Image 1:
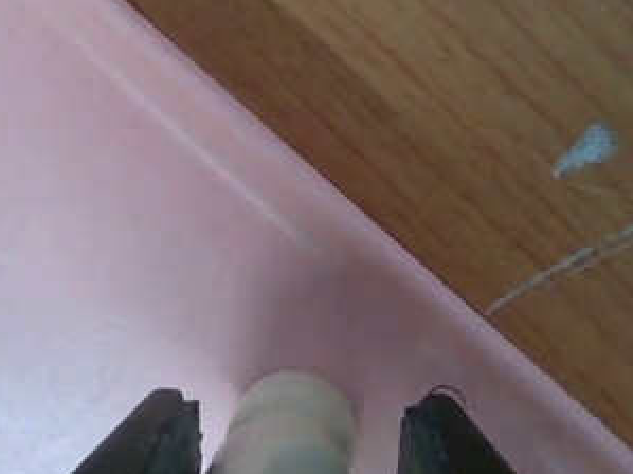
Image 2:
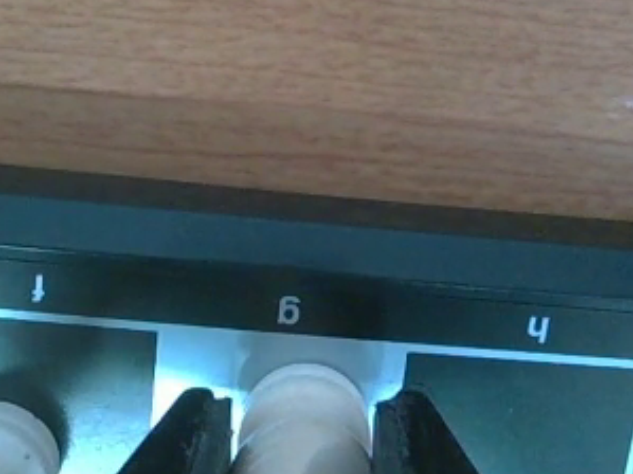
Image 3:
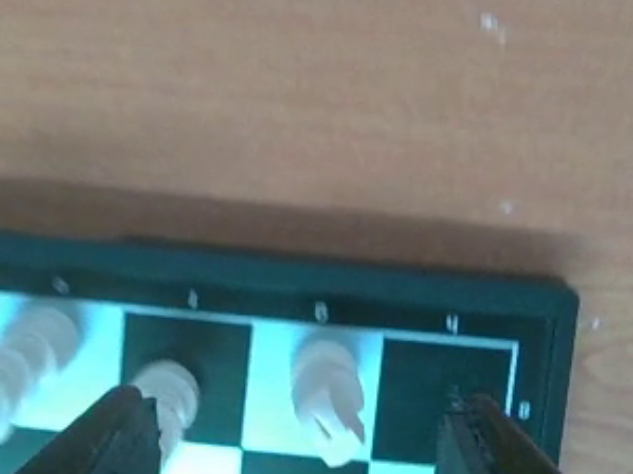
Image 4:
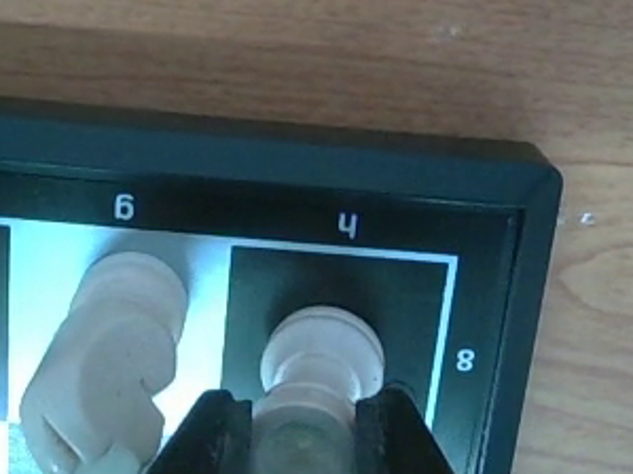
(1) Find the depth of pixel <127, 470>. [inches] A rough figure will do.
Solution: approximately 4 in
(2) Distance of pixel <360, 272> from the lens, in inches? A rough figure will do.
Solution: approximately 5 in
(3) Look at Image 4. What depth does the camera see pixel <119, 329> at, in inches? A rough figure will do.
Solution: approximately 4 in
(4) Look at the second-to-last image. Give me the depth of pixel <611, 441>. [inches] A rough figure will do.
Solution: approximately 9 in
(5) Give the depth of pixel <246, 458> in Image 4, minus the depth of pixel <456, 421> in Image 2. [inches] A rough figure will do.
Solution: -1 in
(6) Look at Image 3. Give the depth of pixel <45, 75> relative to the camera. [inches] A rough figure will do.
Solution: approximately 8 in
